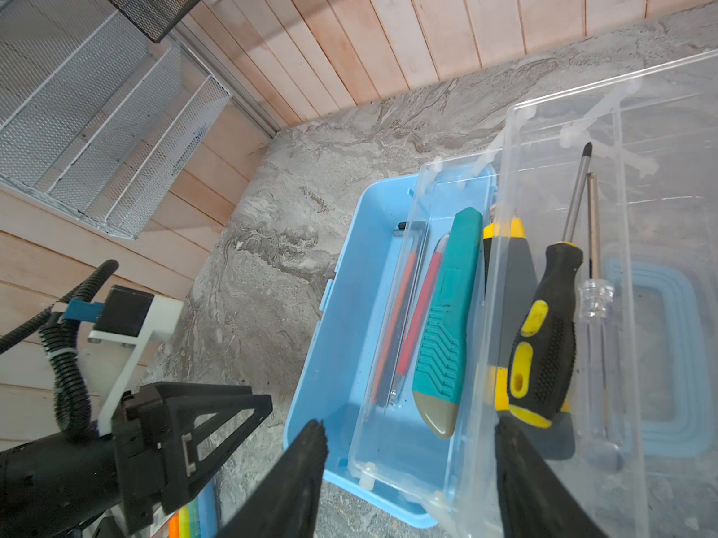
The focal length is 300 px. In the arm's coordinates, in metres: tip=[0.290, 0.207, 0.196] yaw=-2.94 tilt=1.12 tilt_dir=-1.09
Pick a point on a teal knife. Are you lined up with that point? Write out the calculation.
Teal knife: at (441, 363)
Spot straight below the gripper: (519, 454)
Gap right in the image ≈ -0.022 m
Gap up in the image ≈ 0.046 m
Image right, in the arm's axes = (cos(yaw), sin(yaw)) = (cos(-2.94), sin(-2.94)) = (-0.980, -0.200)
Image up, in the arm's axes = (-sin(yaw), cos(yaw)) = (0.200, -0.980)
Move = gap right · image right + gap up · image up = -0.022 · (-0.980, -0.200) + 0.046 · (0.200, -0.980) = (0.031, -0.041) m
Target = tip + move = (0.290, 0.207) + (0.031, -0.041) = (0.321, 0.166) m
Distance to move = √(0.031² + (-0.041)²) = 0.051 m
Lined up (within 0.02 m)? 0.051 ≥ 0.02, so no
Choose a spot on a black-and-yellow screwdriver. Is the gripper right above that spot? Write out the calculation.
Black-and-yellow screwdriver: at (543, 355)
Spot straight below the gripper: (519, 454)
Gap right in the image ≈ 0.043 m
Gap up in the image ≈ 0.030 m
Image right, in the arm's axes = (cos(yaw), sin(yaw)) = (cos(-2.94), sin(-2.94)) = (-0.980, -0.200)
Image up, in the arm's axes = (-sin(yaw), cos(yaw)) = (0.200, -0.980)
Move = gap right · image right + gap up · image up = 0.043 · (-0.980, -0.200) + 0.030 · (0.200, -0.980) = (-0.036, -0.038) m
Target = tip + move = (0.290, 0.207) + (-0.036, -0.038) = (0.254, 0.169) m
Distance to move = √((-0.036)² + (-0.038)²) = 0.052 m
Lined up (within 0.02 m)? 0.052 ≥ 0.02, so no
